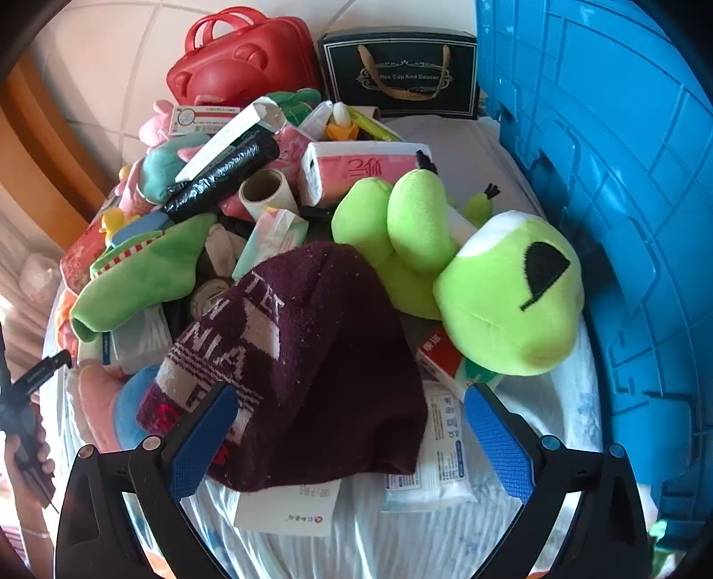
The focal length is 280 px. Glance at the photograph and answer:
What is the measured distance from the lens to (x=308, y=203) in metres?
0.236

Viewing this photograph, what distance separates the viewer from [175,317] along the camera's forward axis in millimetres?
218

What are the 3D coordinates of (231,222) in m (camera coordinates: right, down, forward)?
(-0.121, -0.083, 0.257)

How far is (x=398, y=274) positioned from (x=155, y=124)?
1.245ft

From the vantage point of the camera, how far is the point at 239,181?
0.232 m

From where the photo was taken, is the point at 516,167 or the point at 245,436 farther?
the point at 516,167

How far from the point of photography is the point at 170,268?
21.3 centimetres

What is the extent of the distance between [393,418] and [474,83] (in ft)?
1.465

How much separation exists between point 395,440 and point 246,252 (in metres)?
0.194

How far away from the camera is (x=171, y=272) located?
0.699 ft

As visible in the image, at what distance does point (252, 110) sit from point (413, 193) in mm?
174

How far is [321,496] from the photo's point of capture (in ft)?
0.561

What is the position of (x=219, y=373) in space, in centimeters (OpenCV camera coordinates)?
(-7.3, 4.0, 14.0)

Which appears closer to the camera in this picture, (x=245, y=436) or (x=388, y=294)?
(x=245, y=436)

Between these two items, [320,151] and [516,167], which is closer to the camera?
[320,151]

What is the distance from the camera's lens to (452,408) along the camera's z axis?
19.5 centimetres

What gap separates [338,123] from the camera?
0.291m

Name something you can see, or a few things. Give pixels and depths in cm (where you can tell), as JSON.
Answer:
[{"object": "red toy case", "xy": [245, 58]}, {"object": "green frog plush", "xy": [499, 285], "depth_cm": 13.0}, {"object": "black gift box", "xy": [401, 71], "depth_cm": 33.5}, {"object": "blue plastic crate", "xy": [624, 223]}, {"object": "tape roll", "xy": [268, 192], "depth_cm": 24.7}, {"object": "maroon knit hat", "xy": [308, 356], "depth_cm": 14.8}]
